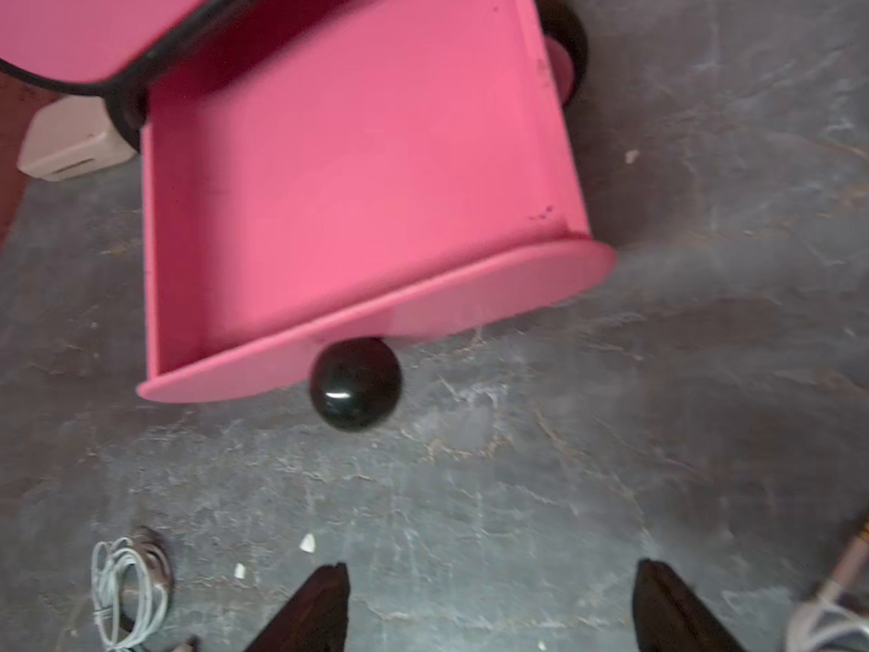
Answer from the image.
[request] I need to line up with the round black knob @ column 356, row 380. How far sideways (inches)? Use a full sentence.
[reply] Taken left-right from the claw, the round black knob @ column 356, row 380 is located 1.6 in to the left.
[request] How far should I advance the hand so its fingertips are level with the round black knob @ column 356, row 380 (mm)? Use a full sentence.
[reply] Measured along the approach axis, the fingertips are short of the round black knob @ column 356, row 380 by 57 mm.
